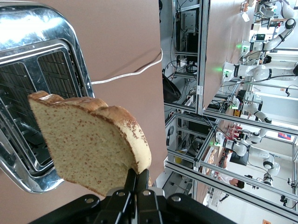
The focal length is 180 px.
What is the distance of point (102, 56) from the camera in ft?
1.714

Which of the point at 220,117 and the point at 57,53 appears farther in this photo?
the point at 220,117

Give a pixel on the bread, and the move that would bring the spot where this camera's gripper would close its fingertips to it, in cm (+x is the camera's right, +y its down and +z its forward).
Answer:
[88,140], offset (-4.7, -3.4, 0.7)

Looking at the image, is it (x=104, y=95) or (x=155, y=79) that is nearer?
(x=104, y=95)

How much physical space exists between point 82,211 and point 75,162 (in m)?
0.110

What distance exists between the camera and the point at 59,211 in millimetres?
99

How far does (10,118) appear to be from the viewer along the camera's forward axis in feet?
0.672

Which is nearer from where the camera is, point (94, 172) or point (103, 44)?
point (94, 172)

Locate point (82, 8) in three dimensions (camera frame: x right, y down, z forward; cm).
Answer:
(-16.7, -25.6, 43.8)

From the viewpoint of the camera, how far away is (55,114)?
0.584 ft

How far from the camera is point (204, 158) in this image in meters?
2.069

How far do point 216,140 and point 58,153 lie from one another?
2.355 metres

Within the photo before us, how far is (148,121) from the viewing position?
32.72 inches

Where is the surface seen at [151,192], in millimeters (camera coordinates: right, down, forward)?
(1, 52, 119)

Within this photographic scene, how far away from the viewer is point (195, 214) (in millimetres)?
94

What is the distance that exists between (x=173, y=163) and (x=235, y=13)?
63.74 inches

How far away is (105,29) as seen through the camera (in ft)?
1.676

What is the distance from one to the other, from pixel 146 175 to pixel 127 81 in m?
0.523
